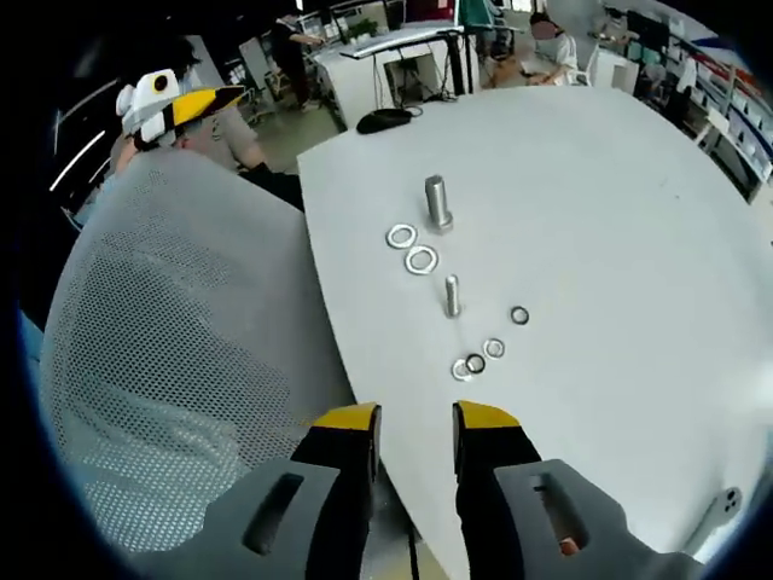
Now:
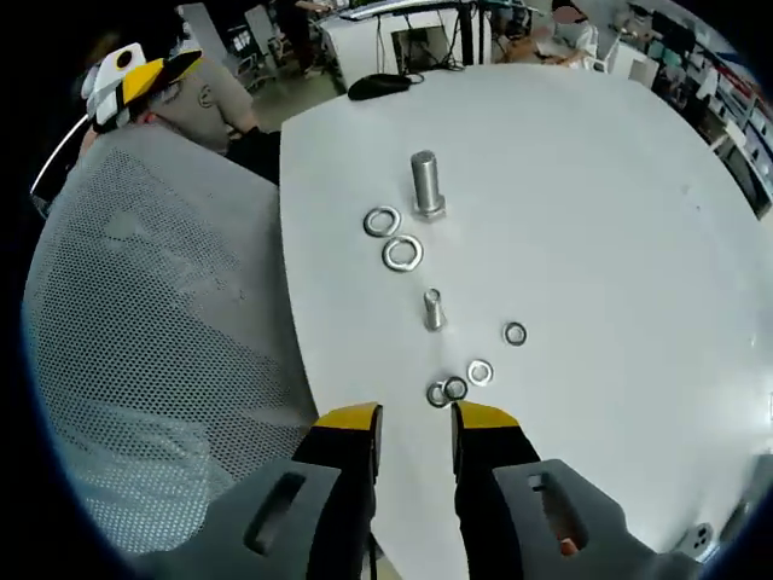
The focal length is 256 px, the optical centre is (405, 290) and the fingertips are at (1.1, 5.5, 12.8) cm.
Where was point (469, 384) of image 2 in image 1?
[485, 359]
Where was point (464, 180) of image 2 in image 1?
[470, 193]
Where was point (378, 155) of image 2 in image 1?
[392, 181]
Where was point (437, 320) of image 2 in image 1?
[455, 308]
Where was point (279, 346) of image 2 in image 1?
[312, 343]
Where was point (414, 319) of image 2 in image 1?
[435, 309]
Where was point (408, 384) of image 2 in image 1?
[433, 364]
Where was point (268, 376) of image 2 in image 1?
[302, 369]
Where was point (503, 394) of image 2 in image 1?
[515, 366]
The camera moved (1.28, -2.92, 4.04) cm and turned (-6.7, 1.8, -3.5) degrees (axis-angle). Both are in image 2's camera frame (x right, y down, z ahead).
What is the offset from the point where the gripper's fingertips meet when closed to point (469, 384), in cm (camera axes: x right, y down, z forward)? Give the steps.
Same point in image 1: (485, 359)
Lens distortion: small
Without the rotation = (485, 359) rotated by (6.7, -1.8, 3.5) degrees = (471, 332)
Shift in y = 332 - 384 = -52 px
Pixels from centre = 332 - 290 = 42 px
Depth = (focal length * move down - pixels from centre * move ahead) / shift = (256 * (-2.92) - 42 * 4.04) / (-52) = (-747.52 - 169.68) / (-52) = -917.2 / (-52) = 17.6 cm
Right of the camera ~ 4.7 cm
Down from the camera ~ 7.0 cm
From the fingertips = (right, down, depth) - fingertips = (4.7, 7.0, 17.6) - (1.1, 5.5, 12.8) = (3.6, 1.5, 4.8) cm
Would closing now pinch that exact spot? no
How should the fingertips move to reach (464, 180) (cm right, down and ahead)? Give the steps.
Same point in image 1: (470, 193)
Lens distortion: too large to triangulate
Depth ~ 24.1 cm
Right of the camera ~ 6.0 cm
Down from the camera ~ -11.2 cm
From the fingertips = (right, down, depth) - fingertips = (6.0, -11.2, 24.1) - (1.1, 5.5, 12.8) = (4.9, -16.7, 11.3) cm
Would closing now pinch that exact spot? no
